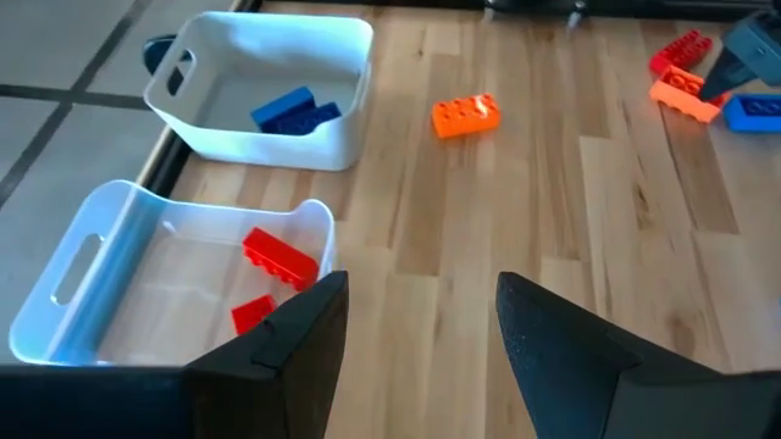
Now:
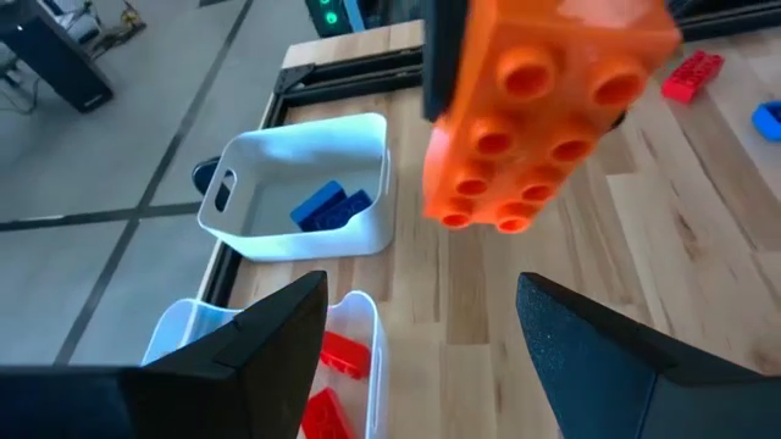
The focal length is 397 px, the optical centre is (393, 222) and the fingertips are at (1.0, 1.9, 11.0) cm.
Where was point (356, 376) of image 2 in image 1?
[300, 288]
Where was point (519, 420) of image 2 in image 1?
[453, 350]
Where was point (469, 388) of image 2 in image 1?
[410, 315]
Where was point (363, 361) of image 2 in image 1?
[309, 275]
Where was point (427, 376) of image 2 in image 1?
[372, 298]
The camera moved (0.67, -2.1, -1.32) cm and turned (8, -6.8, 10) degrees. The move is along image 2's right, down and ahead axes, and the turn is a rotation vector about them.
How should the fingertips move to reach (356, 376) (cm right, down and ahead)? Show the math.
In image 1: (300, 288)
Lens distortion: small
Corrected for the turn = (300, 288) rotated by (-8, 6.8, -10) degrees = (364, 356)
Parallax in y = 356 − 376 = -20 px
Pixels from centre = 356 − 222 = 134 px
Depth = (focal length × move down − pixels from centre × move ahead) / parallax = (397 × (-2.1) − 134 × (-1.32)) / (-20) = (-833.7 − (-176.88)) / (-20) = -656.82 / (-20) = 32.8 cm
Right of the camera = (x − centre x) × depth / focal length = (356 − 393) × 32.8 / 397 = -3.1 cm
Down from the camera = (y − centre y) × depth / focal length = (376 − 222) × 32.8 / 397 = 12.7 cm
Offset = (right, down, depth) − fingertips = (-3.1, 12.7, 32.8) − (1.0, 1.9, 11.0) = (-4.1, 10.8, 21.8) cm
Between the fingers? no
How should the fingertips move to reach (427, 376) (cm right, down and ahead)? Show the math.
In image 1: (372, 298)
Lens distortion: small
Corrected for the turn = (372, 298) rotated by (-8, 6.8, -10) degrees = (438, 356)
Parallax in y = 356 − 376 = -20 px
Pixels from centre = 356 − 222 = 134 px
Depth = (focal length × move down − pixels from centre × move ahead) / parallax = (397 × (-2.1) − 134 × (-1.32)) / (-20) = (-833.7 − (-176.88)) / (-20) = -656.82 / (-20) = 32.8 cm
Right of the camera = (x − centre x) × depth / focal length = (427 − 393) × 32.8 / 397 = 2.8 cm
Down from the camera = (y − centre y) × depth / focal length = (376 − 222) × 32.8 / 397 = 12.7 cm
Offset = (right, down, depth) − fingertips = (2.8, 12.7, 32.8) − (1.0, 1.9, 11.0) = (1.8, 10.8, 21.8) cm
Between the fingers? no
